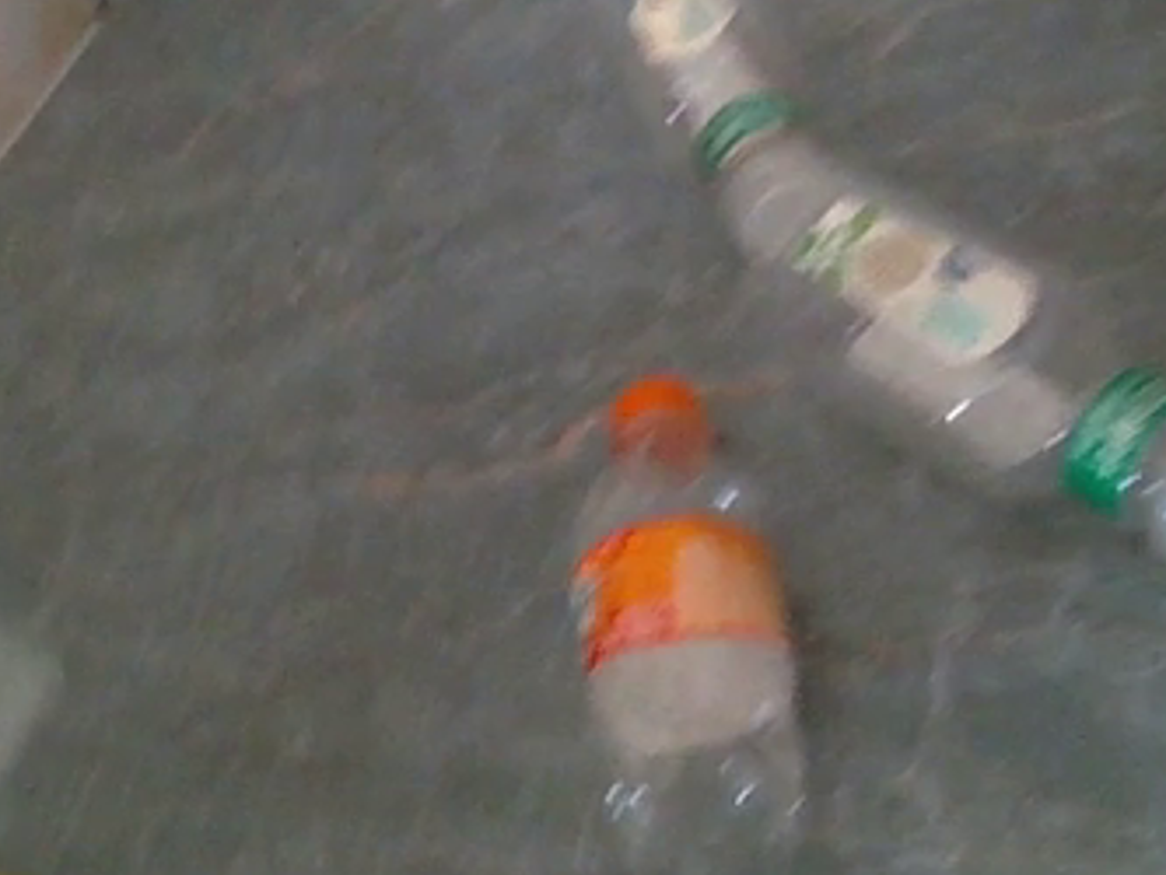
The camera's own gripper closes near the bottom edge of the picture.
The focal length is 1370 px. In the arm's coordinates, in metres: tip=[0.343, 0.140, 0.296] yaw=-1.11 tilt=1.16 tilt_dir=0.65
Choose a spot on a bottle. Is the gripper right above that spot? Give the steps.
Bottle: pixel (975, 351)
Going straight down, the gripper lands: below the picture
Error right in the picture ≈ 0.002 m
Error up in the picture ≈ 0.200 m
Picture right, in the arm's axes = (cos(yaw), sin(yaw)) = (cos(-1.11), sin(-1.11)) = (0.445, -0.896)
Picture up, in the arm's axes = (-sin(yaw), cos(yaw)) = (0.896, 0.445)
Move = error right × picture right + error up × picture up = 0.002 × (0.445, -0.896) + 0.200 × (0.896, 0.445) = (0.180, 0.087) m
New position = tip + move = (0.343, 0.140) + (0.180, 0.087) = (0.523, 0.227) m
Length of the move = √(0.180² + 0.087²) = 0.200 m
Lined up (within 0.02 m)? 0.200 ≥ 0.02, so no
